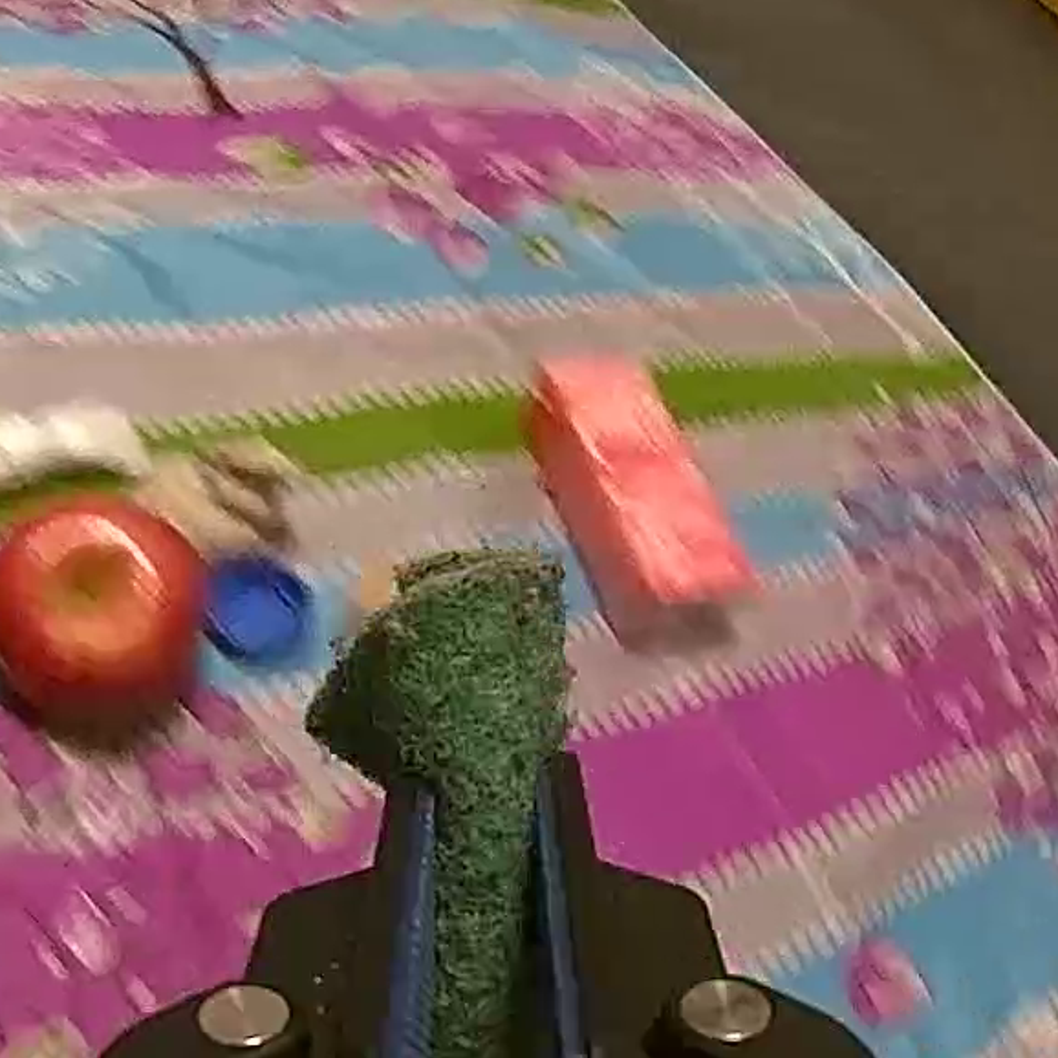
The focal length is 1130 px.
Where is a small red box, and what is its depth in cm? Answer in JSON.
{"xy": [645, 520], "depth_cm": 46.6}
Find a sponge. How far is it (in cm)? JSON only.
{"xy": [453, 687], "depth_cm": 11.6}
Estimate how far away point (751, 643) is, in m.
0.49
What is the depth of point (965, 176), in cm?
92.7
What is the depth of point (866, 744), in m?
0.47
